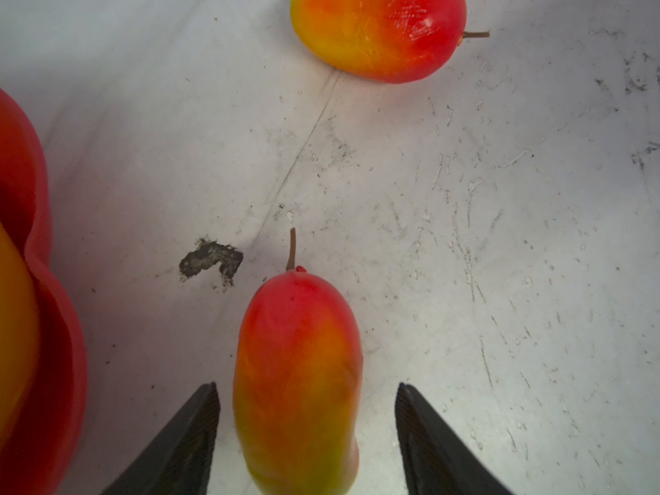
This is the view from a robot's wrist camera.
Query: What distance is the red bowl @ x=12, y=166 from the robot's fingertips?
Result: Right now, the red bowl @ x=12, y=166 is 0.140 m from the gripper tips.
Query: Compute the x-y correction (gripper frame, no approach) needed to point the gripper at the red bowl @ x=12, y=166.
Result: The in-plane displacement from the gripper axis to the red bowl @ x=12, y=166 amounts to 0.114 m left and 0.065 m up.
